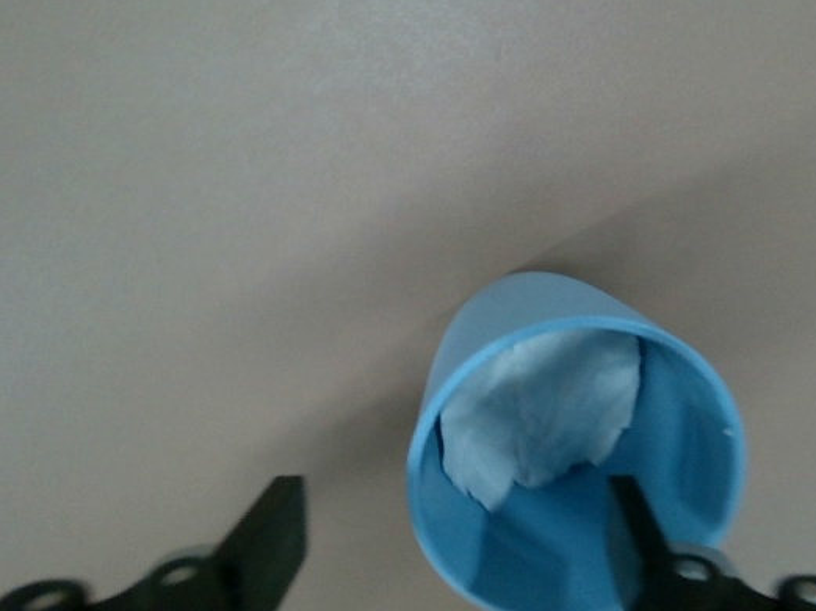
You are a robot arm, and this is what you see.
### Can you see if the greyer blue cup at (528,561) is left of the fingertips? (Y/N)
N

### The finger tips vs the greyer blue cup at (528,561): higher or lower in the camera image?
higher

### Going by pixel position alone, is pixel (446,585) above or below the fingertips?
below

